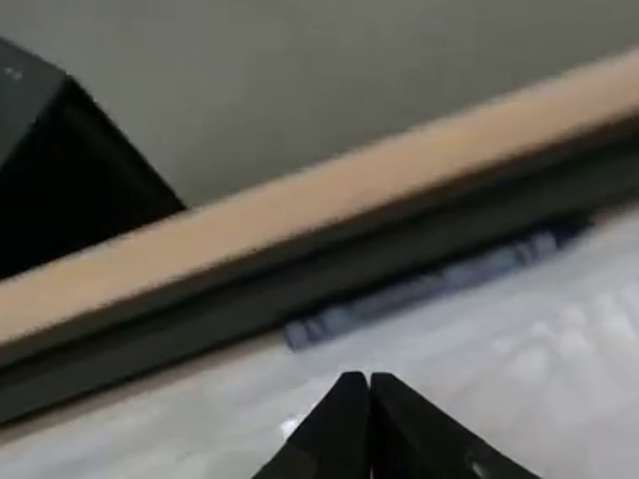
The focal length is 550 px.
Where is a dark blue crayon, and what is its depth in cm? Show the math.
Pixel: (439, 287)
Endpoints: (286, 340), (592, 224)
Size in the image = sqrt((592 - 286)**2 + (340 - 224)**2) = 327 px
Actual size ~ 10.1 cm
Distance = focal length * actual size / size in the image = 550 * 10.1 / 327 = 17.0 cm
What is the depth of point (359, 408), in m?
0.09
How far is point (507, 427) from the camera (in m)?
0.16
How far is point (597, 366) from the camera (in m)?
0.16
